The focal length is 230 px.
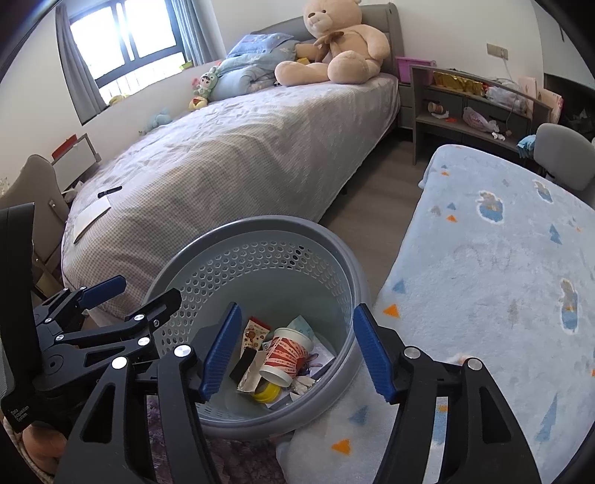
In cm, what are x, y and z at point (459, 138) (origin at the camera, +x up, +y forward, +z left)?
(71.7, 107.3, -104.1)

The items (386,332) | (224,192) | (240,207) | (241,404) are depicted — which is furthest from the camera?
(240,207)

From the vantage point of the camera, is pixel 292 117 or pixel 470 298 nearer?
pixel 470 298

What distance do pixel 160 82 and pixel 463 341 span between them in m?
2.24

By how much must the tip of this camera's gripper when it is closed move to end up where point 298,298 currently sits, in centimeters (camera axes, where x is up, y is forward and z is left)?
(-4.6, 24.9, 0.0)

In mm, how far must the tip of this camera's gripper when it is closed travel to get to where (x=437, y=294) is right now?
160

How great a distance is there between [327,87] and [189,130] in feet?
2.05

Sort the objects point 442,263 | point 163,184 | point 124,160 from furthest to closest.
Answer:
point 124,160 > point 163,184 > point 442,263

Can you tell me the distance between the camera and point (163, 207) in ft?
1.30

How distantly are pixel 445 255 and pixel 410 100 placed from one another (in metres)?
1.43

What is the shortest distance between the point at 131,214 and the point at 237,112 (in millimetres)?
564

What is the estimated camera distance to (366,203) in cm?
100.4

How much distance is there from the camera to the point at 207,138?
0.50 meters

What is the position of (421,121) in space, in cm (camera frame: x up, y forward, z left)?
(68.2, 94.8, -65.5)

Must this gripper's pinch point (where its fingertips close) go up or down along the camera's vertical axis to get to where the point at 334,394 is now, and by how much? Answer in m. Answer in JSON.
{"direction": "down", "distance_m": 0.070}

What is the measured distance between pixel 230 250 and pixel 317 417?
0.25m

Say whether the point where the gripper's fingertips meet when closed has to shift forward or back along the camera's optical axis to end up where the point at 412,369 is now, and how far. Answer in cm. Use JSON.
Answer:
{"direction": "back", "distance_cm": 6.6}

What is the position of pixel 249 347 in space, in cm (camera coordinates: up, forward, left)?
(-17.1, 36.8, 8.5)

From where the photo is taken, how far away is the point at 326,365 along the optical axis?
359 mm

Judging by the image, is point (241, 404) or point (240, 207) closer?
point (241, 404)

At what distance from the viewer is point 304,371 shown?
0.35 meters

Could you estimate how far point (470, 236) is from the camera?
237 millimetres

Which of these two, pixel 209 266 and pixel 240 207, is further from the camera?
pixel 240 207

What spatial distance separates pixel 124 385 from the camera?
0.05 meters

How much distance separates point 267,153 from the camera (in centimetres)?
55.5

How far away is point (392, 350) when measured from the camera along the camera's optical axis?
0.08 m

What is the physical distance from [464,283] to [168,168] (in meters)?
0.57
